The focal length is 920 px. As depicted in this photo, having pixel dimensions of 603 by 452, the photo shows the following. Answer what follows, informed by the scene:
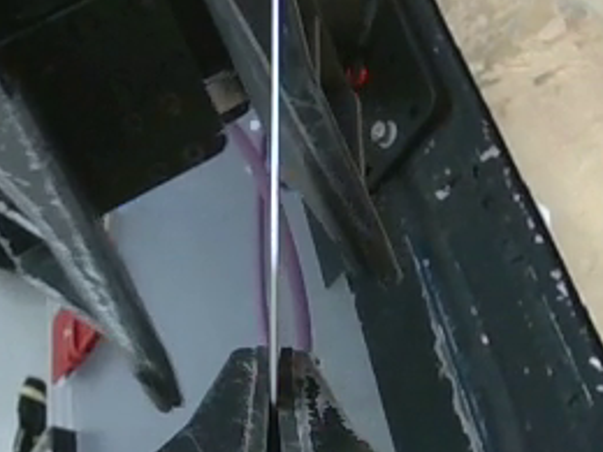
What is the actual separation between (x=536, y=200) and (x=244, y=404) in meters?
0.27

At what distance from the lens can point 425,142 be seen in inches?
16.85

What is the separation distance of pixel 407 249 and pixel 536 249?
0.256 feet

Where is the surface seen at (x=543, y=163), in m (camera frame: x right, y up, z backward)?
(0.095, 0.024, -0.362)

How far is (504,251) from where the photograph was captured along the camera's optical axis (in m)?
0.37

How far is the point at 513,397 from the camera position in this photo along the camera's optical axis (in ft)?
1.12

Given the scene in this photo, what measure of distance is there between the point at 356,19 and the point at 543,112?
13.8cm

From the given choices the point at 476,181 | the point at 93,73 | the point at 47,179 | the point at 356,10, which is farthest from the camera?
the point at 356,10

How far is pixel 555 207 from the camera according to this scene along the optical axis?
35.1 centimetres

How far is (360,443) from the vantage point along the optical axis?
9.8 centimetres

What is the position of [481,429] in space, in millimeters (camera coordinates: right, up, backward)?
(69, -79, -352)

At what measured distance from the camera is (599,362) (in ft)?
1.02

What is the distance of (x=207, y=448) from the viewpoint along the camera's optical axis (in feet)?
0.31

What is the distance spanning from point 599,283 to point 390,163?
139mm

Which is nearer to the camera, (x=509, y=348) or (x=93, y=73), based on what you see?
(x=93, y=73)

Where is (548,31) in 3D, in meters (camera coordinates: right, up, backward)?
(0.101, 0.079, -0.376)

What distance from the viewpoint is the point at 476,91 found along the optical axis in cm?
41.1

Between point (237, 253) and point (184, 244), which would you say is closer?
point (237, 253)

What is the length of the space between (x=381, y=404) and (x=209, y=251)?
241 mm

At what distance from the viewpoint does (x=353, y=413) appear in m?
0.43

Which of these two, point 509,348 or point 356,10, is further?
point 356,10

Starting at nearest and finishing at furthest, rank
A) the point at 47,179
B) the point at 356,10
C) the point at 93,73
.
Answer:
the point at 47,179 < the point at 93,73 < the point at 356,10

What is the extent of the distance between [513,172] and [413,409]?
0.11m
